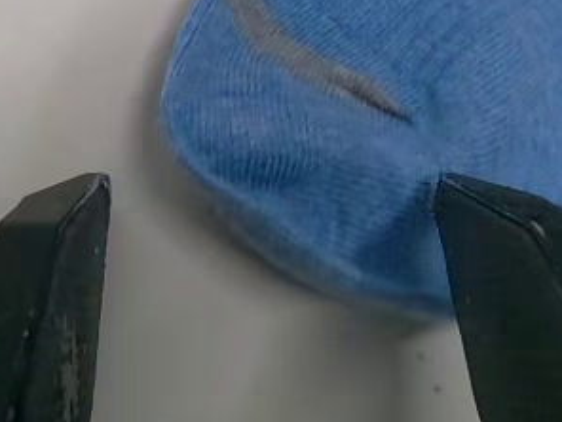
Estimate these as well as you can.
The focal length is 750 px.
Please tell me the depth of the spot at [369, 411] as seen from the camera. About 109 mm from the camera.
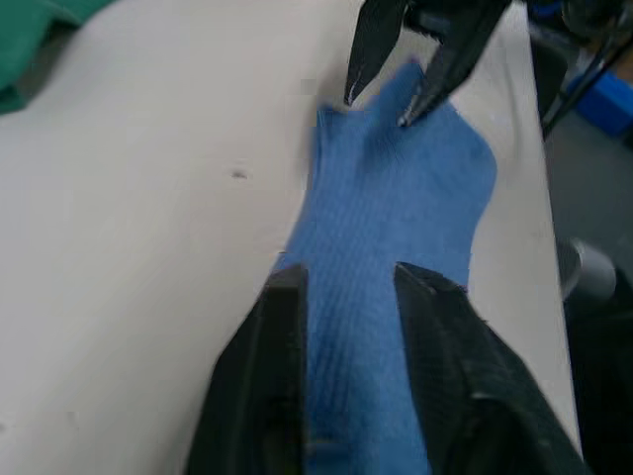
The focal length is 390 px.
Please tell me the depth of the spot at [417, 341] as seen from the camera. About 80 mm from the camera.
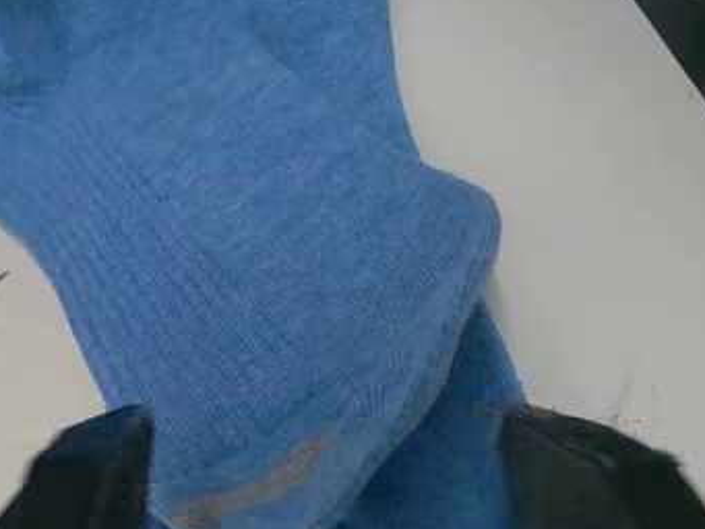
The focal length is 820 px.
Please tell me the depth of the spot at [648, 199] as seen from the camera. About 168 mm from the camera.
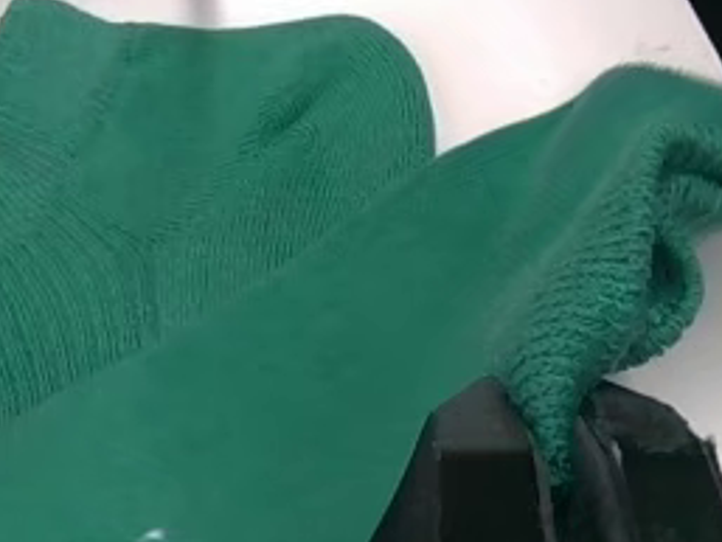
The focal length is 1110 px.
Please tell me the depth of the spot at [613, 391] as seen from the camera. About 84 mm from the camera.
